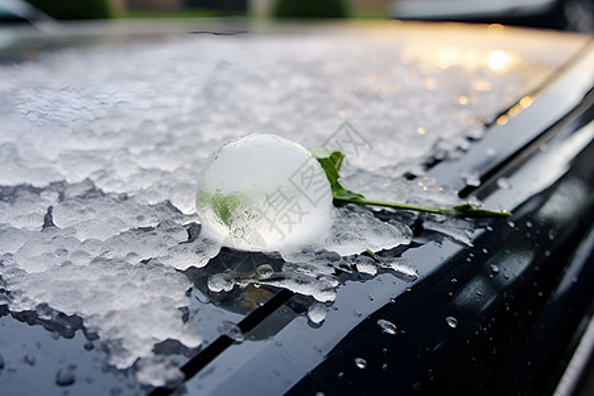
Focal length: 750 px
Operator: What's the actual width across the round ice ball?
Robot: 54 millimetres
Operator: What would a ruler say the green stem is, lengthwise?
Robot: 80 millimetres
Operator: So how far away from us is the green stem in this picture?
Robot: 337 millimetres
Operator: the depth at the round ice ball?
Robot: 297 millimetres
